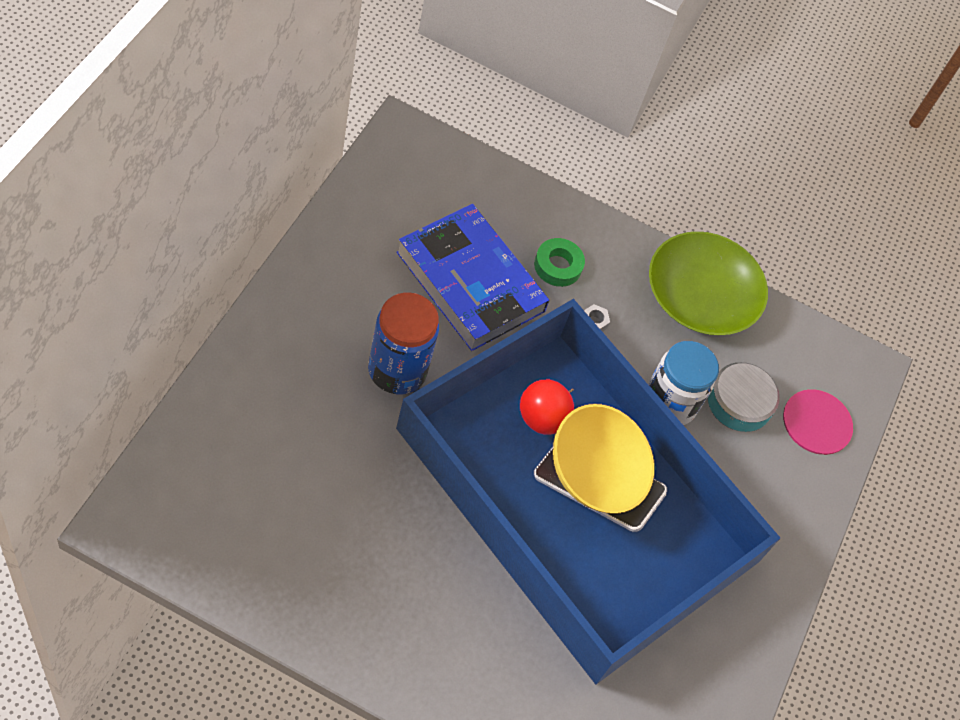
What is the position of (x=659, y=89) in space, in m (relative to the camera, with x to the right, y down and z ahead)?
(0.411, -0.620, 3.196)

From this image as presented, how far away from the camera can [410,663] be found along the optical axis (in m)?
1.527

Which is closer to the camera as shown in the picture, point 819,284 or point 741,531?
point 741,531

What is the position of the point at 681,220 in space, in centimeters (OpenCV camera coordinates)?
(43.6, -30.2, 301.6)

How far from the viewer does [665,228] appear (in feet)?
9.836

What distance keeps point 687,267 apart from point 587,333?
223 millimetres

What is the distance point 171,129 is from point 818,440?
87.5 centimetres

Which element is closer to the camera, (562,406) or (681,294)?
(562,406)

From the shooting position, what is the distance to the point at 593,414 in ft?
5.349

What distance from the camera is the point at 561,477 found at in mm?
1565

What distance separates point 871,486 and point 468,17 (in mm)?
1311

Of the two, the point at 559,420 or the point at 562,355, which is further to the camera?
the point at 562,355

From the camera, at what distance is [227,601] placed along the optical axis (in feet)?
5.014

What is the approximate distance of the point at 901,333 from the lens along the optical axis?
2.960 meters

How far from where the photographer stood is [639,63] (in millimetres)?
2917

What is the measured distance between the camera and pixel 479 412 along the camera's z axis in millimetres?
1694

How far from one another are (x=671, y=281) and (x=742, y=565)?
1.415ft

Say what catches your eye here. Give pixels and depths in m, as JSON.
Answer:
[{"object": "jar", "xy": [403, 343], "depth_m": 1.587}, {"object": "book", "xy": [472, 276], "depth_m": 1.758}]
